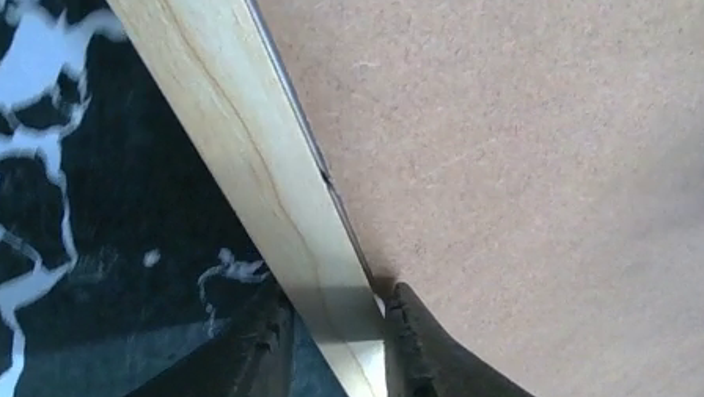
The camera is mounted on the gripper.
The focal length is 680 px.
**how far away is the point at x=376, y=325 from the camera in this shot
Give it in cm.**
It's about 15.5 cm away.

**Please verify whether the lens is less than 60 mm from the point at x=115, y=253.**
No

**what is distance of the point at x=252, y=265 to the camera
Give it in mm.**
The point at x=252, y=265 sits about 141 mm away.

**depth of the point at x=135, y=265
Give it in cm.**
12.8 cm from the camera.

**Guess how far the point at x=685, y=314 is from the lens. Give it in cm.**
Estimated at 22.7 cm.

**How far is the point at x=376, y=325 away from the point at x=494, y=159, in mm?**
Approximately 46 mm.

